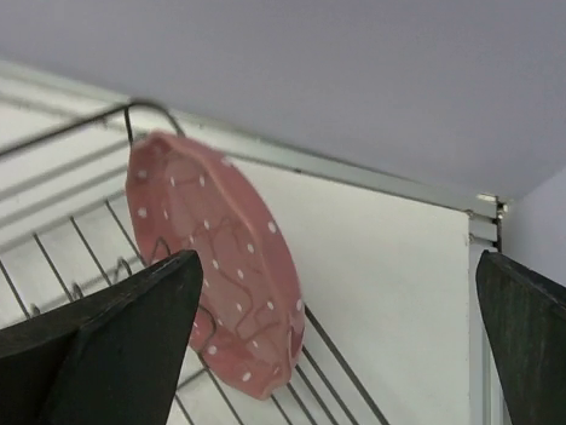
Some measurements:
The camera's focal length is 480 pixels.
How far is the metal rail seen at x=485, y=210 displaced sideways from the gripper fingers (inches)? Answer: 6.8 in to the right, roughly.
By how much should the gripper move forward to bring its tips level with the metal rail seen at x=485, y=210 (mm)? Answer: Something like 270 mm.
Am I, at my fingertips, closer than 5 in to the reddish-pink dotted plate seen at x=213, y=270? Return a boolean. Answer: False
